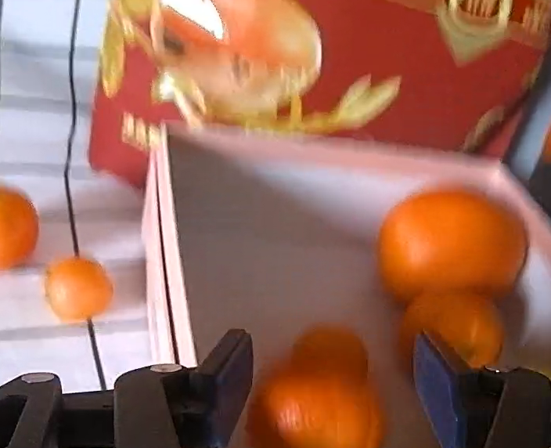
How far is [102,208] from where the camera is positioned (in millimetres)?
308

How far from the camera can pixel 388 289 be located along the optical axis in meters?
0.29

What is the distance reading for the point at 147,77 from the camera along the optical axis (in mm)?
288

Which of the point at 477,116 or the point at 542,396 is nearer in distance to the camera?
the point at 542,396

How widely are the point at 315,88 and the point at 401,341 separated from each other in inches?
4.96

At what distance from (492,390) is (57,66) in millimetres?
300

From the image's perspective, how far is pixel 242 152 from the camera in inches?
10.75

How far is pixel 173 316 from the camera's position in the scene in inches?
7.27

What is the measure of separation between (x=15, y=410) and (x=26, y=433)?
0.47 inches

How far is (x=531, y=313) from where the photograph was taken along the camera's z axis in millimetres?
290

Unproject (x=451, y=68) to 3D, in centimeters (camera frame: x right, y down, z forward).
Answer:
(8.9, -7.9, 28.2)

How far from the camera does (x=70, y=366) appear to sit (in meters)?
0.23

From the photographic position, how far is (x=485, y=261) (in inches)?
10.48

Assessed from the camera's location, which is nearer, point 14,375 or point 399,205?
point 14,375

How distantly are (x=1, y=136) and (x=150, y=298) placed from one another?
131mm

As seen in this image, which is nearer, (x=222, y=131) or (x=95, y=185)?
(x=222, y=131)

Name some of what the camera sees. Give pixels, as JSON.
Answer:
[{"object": "blurred orange", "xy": [318, 420]}, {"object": "smaller orange", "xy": [455, 326]}]

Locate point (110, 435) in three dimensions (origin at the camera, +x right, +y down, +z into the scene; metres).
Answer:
(-0.029, 0.036, 0.093)
